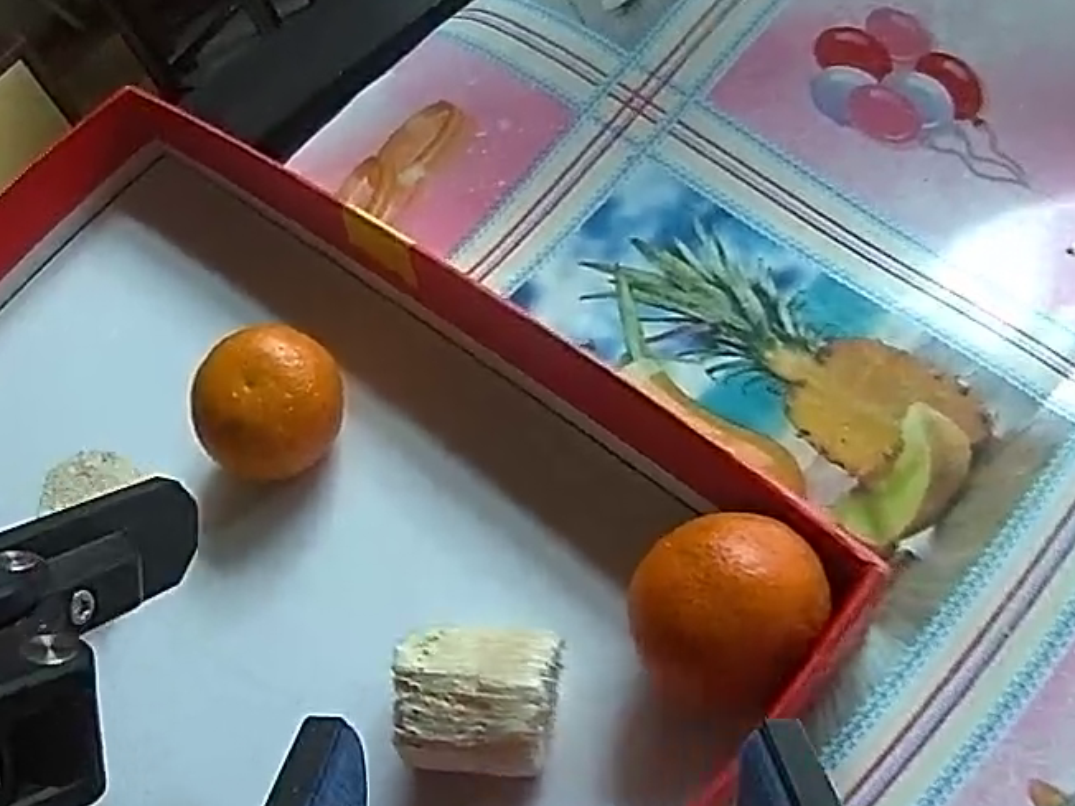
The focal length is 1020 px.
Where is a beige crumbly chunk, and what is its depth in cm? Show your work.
Position in the image: (467, 693)
Edges: (394, 702), (554, 702)
Apparent size = 554 - 394 = 160 px
Actual size ≈ 2.8 cm
Depth = focal length × actual size / apparent size = 1020 × 2.8 / 160 = 17.9 cm
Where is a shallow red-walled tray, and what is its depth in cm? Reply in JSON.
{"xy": [505, 477], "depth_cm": 21.4}
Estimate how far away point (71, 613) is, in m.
0.122
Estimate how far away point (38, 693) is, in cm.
9.3
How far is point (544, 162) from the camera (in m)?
0.256
